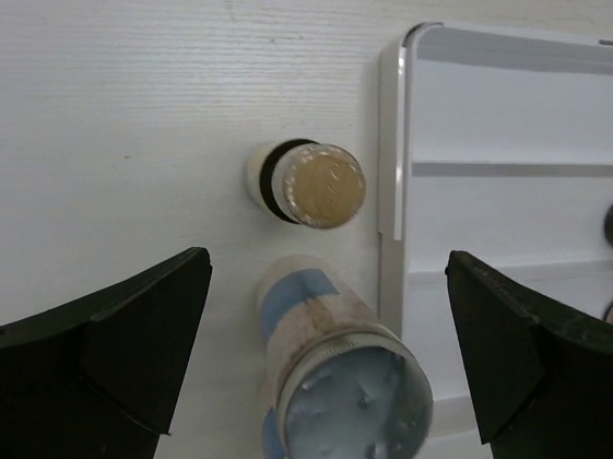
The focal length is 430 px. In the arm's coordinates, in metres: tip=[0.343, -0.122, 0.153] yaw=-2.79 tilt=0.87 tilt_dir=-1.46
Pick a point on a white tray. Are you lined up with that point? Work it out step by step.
White tray: pixel (516, 131)
Where the gripper would land if lowered vertically: (278, 226)
Gap right in the image: about 0.175 m
Gap up in the image: about 0.067 m
Image right, in the arm's axes = (cos(yaw), sin(yaw)) = (cos(-2.79), sin(-2.79)) = (-0.939, -0.344)
Image up, in the arm's axes = (-sin(yaw), cos(yaw)) = (0.344, -0.939)
Move = gap right * image right + gap up * image up = 0.175 * (-0.939, -0.344) + 0.067 * (0.344, -0.939) = (-0.141, -0.123) m
Goal = tip + move = (0.343, -0.122) + (-0.141, -0.123) = (0.202, -0.245) m
Length of the move = sqrt((-0.141)^2 + (-0.123)^2) = 0.187 m
Lined up (within 0.02 m)? 0.187 >= 0.02, so no
